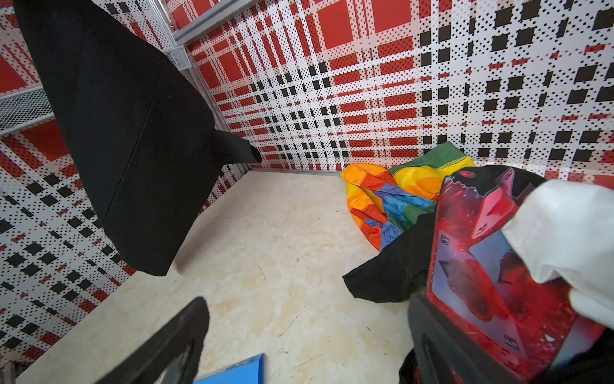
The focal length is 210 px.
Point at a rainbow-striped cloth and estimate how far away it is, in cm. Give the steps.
Position in the image: (391, 195)
Opposite edges: (352, 217), (451, 144)
Apparent span = √((451 − 352)² + (217 − 144)²) = 123 px
Physical span ≈ 27.3 cm
Distance = focal length × physical span ÷ apparent span = 210 × 27.3 ÷ 123 = 46.6 cm
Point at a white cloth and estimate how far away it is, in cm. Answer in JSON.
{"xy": [559, 231], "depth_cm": 16.4}
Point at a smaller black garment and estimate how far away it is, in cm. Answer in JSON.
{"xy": [391, 276], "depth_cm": 33.7}
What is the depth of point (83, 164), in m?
0.306
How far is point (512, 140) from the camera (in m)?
0.429
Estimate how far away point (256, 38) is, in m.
0.560
